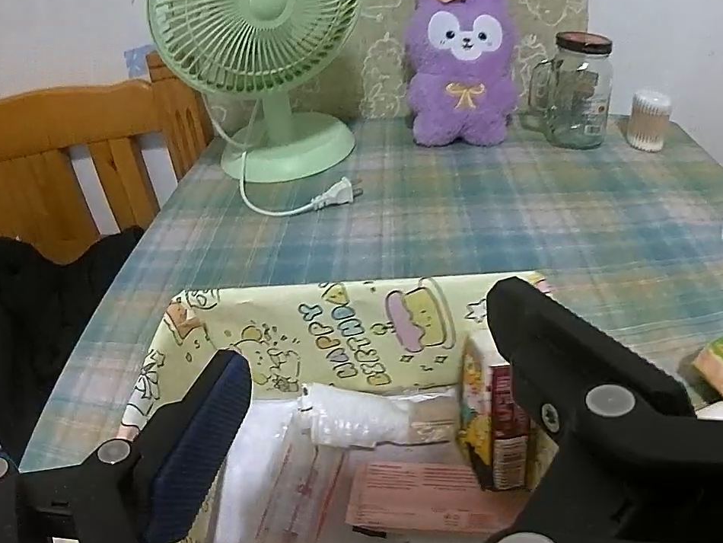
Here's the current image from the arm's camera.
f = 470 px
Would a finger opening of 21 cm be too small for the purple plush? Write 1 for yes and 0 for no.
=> 0
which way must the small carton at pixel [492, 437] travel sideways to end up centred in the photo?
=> Left.
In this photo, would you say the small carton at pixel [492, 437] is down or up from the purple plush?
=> Down.
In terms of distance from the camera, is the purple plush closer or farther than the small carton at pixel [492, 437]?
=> Farther.
